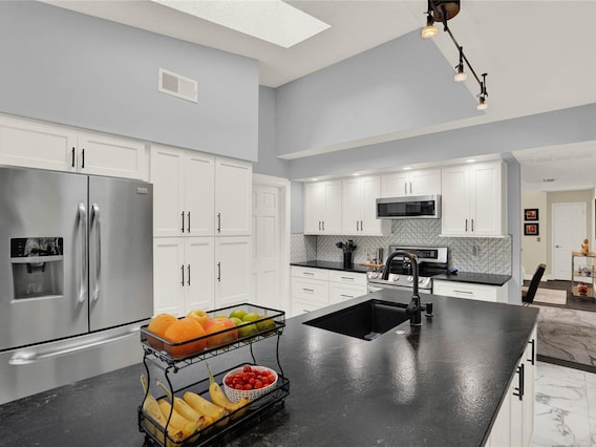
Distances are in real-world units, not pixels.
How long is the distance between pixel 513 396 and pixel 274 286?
3939 millimetres

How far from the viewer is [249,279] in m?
3.86

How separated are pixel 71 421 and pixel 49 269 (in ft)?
5.71

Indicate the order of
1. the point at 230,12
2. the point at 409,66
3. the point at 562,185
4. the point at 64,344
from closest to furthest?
the point at 64,344, the point at 230,12, the point at 409,66, the point at 562,185

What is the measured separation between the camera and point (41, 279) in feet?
7.60

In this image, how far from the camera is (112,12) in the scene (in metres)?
2.71

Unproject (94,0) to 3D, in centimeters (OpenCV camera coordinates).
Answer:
(-150, -165, 256)

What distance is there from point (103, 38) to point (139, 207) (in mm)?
1350

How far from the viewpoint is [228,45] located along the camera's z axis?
349 centimetres

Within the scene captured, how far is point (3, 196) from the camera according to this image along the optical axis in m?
2.17

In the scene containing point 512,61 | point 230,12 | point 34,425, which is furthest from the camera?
point 230,12

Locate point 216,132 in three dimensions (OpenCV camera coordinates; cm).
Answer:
(-83, -93, 350)

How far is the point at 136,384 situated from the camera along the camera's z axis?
3.97 feet

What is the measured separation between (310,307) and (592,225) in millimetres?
7871

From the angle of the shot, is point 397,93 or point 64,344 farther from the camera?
point 397,93

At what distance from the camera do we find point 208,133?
3425 millimetres

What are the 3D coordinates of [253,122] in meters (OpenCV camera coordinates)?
(-0.50, -1.14, 3.85)

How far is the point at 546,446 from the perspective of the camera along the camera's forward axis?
2.33 m

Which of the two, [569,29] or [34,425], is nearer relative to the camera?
[34,425]

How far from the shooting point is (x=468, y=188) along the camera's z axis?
12.4 ft

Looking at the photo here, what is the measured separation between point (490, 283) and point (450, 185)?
1.20m

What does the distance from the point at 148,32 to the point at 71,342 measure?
2572 mm

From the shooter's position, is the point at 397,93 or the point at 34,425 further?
the point at 397,93
